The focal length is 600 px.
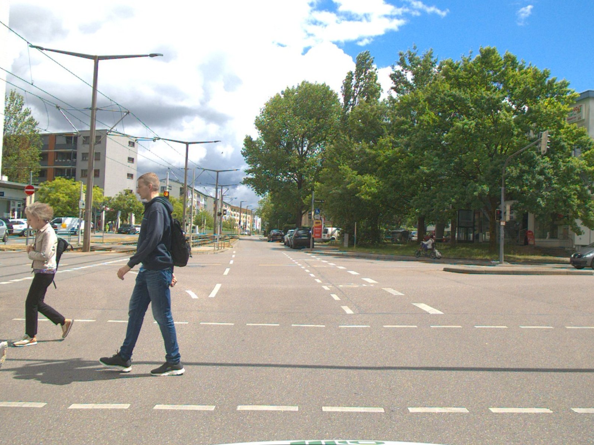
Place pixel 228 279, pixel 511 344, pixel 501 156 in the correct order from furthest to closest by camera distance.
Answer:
pixel 501 156 > pixel 228 279 > pixel 511 344

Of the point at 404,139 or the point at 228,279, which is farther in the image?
the point at 404,139

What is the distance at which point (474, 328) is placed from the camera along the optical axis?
8.87 m

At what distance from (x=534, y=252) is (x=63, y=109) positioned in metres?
29.7

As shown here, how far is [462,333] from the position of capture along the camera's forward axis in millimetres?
8409

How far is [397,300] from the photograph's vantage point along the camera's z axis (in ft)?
40.2

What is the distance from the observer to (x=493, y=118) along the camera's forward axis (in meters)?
37.5

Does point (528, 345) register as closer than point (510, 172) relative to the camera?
Yes

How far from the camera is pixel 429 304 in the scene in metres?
11.6

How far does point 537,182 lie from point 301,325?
27.7m

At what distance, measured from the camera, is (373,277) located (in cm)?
1821

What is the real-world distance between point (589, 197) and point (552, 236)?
44.8 ft

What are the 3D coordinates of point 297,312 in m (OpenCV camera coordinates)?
(0.02, 1.46, 10.20)

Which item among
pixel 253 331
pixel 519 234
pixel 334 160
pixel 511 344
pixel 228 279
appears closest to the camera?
pixel 511 344

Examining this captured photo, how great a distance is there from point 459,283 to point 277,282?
4991 millimetres

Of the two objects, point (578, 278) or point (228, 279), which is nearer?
point (228, 279)

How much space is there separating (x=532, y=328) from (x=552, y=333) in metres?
0.41

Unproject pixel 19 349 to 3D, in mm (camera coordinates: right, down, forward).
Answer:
(-2797, 1223, 6092)

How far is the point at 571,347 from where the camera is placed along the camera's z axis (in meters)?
7.49

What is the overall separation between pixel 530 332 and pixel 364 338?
2479 mm

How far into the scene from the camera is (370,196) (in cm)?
4138

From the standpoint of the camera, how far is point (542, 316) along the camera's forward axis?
10.0 meters

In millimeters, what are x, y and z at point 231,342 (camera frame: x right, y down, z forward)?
(-828, 1447, 7623)
